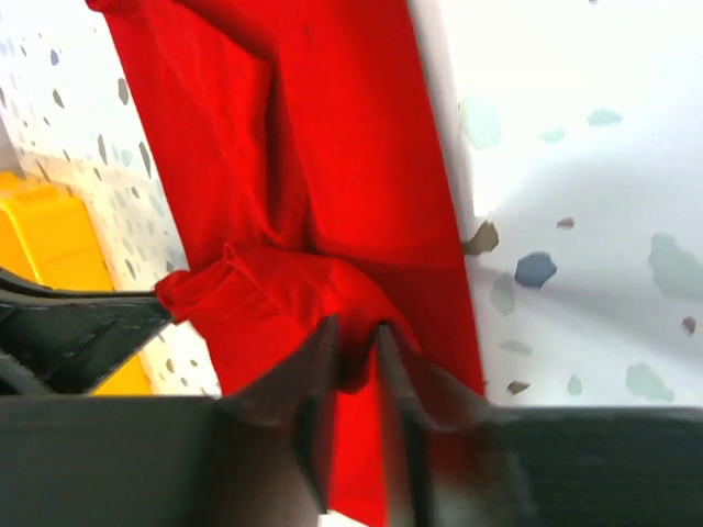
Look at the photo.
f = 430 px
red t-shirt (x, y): [330, 133]
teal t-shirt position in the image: no teal t-shirt in this image
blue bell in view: no
